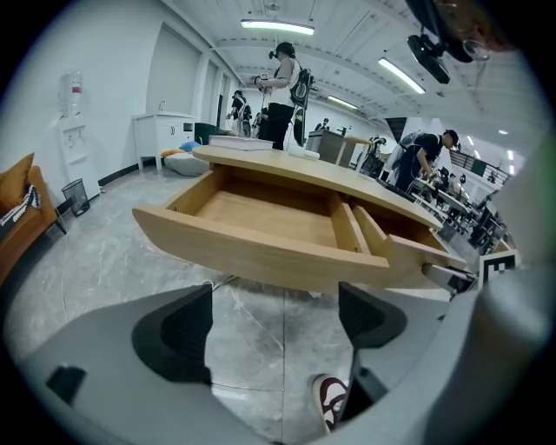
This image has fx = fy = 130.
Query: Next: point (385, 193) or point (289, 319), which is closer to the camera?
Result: Point (385, 193).
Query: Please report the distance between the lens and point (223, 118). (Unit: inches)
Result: 145.3 in.
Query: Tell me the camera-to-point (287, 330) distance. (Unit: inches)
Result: 14.5 in.
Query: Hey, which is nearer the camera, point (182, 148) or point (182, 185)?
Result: Point (182, 185).
